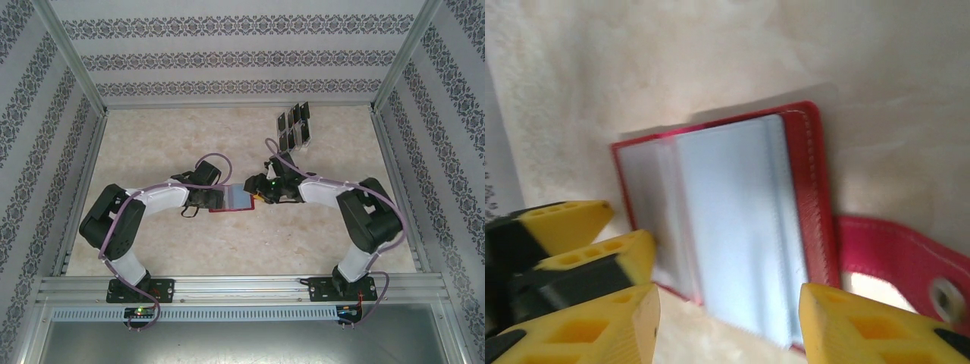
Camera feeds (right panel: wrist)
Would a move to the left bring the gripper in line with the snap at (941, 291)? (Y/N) N
